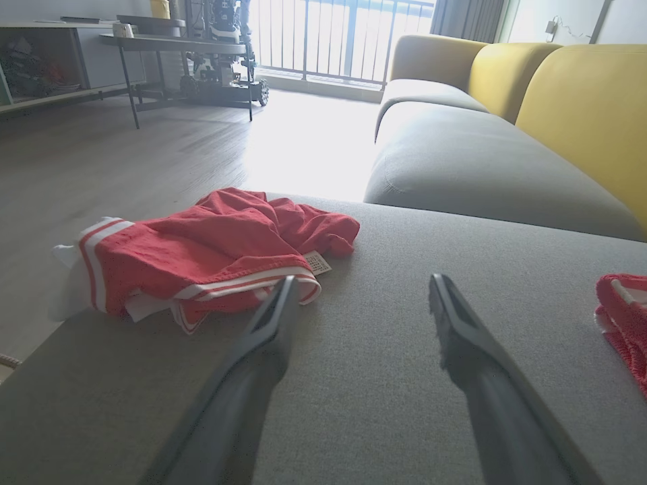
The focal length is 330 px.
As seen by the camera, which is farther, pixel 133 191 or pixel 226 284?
pixel 133 191

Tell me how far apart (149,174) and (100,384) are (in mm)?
1429

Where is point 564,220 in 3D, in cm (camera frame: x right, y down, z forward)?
(46.5, -4.4, 58.7)

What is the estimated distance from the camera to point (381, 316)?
262 mm

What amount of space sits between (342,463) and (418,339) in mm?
104

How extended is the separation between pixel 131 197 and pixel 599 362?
1.415 m

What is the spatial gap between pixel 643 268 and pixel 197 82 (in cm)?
300.4

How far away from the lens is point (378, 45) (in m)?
3.553

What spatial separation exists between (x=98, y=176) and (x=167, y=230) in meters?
1.401

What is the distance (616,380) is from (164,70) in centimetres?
327.3

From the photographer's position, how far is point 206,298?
0.229m

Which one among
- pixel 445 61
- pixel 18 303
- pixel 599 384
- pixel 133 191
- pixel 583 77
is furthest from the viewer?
pixel 445 61

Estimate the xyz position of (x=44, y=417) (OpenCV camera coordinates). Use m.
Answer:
(-0.169, 0.106, 0.205)

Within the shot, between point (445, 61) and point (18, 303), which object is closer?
point (18, 303)

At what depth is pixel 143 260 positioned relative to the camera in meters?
0.229

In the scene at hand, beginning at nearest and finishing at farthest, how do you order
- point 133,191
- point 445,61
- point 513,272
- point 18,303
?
point 513,272, point 18,303, point 133,191, point 445,61

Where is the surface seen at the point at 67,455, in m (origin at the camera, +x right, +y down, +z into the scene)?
(-0.141, 0.117, 0.184)

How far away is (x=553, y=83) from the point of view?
1.152 m

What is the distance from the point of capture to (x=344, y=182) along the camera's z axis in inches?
61.82

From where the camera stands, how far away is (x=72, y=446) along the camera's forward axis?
0.618 feet

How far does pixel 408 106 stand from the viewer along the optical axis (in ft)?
4.459

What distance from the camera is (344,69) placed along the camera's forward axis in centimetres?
373.3

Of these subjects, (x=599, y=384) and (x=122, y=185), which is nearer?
(x=599, y=384)
